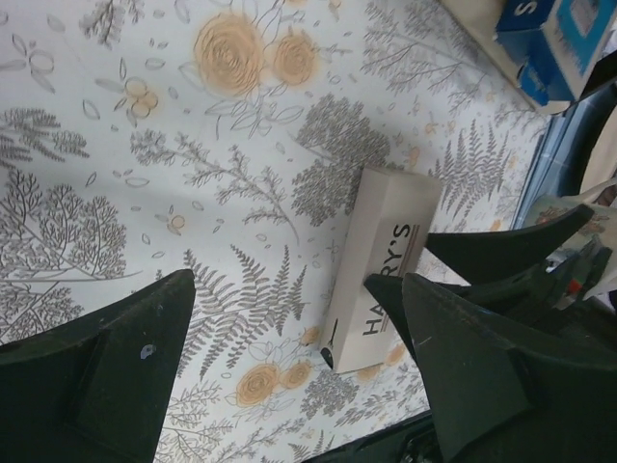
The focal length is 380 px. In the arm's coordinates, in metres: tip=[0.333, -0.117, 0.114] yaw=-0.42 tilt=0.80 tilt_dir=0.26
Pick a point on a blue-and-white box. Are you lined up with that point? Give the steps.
Blue-and-white box: pixel (553, 38)
Spot straight below the gripper: (196, 215)
Error right in the picture ≈ 0.240 m
Error up in the picture ≈ 0.098 m
Picture right, in the arm's axes = (cos(yaw), sin(yaw)) = (cos(-0.42), sin(-0.42)) = (0.913, -0.408)
Picture up, in the arm's axes = (-sin(yaw), cos(yaw)) = (0.408, 0.913)
Move = error right × picture right + error up × picture up = 0.240 × (0.913, -0.408) + 0.098 × (0.408, 0.913) = (0.259, -0.008) m
Goal = tip + move = (0.333, -0.117) + (0.259, -0.008) = (0.592, -0.125) m
Length of the move = √(0.259² + (-0.008)²) = 0.259 m
Lined up (within 0.02 m)? 0.259 ≥ 0.02, so no
